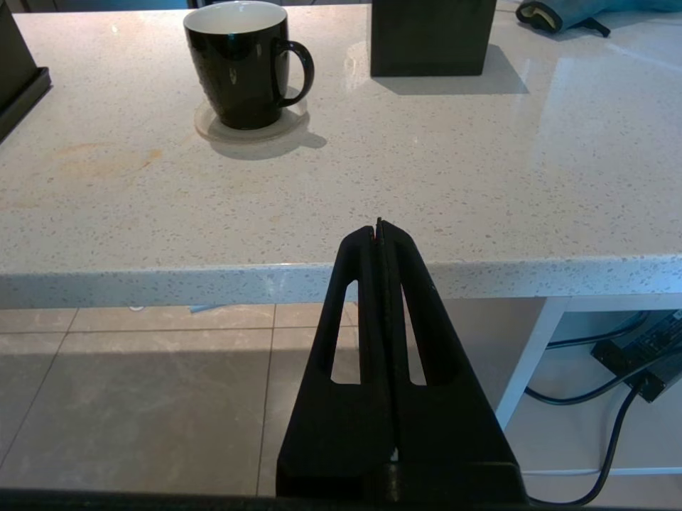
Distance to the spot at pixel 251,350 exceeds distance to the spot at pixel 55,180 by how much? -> 33.6 inches
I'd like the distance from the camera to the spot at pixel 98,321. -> 51.0 inches
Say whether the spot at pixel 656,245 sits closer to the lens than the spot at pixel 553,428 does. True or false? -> true
